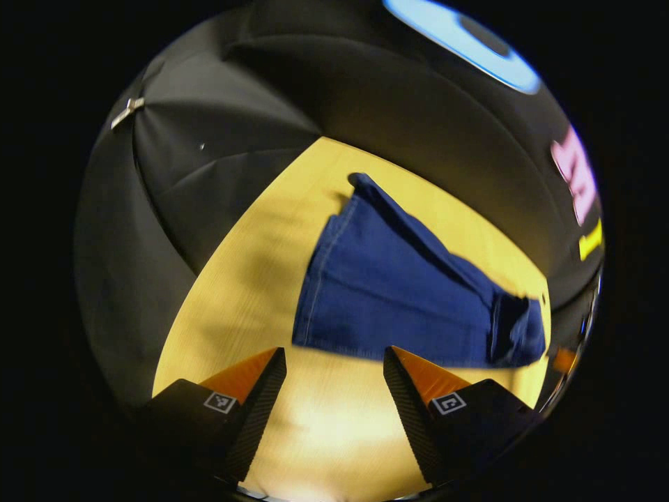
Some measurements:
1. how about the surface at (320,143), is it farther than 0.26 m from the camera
yes
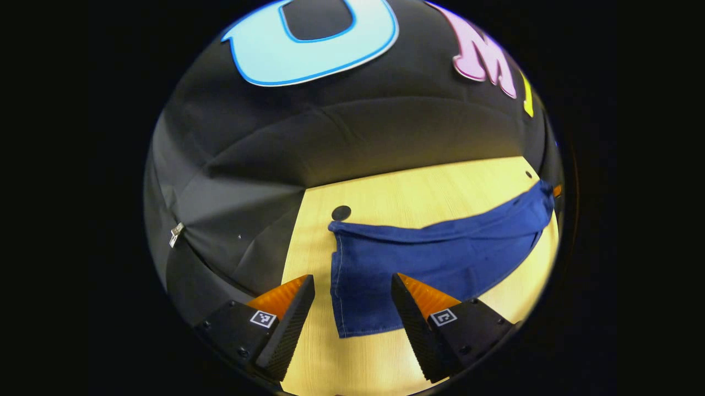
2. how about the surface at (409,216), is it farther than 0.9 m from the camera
no
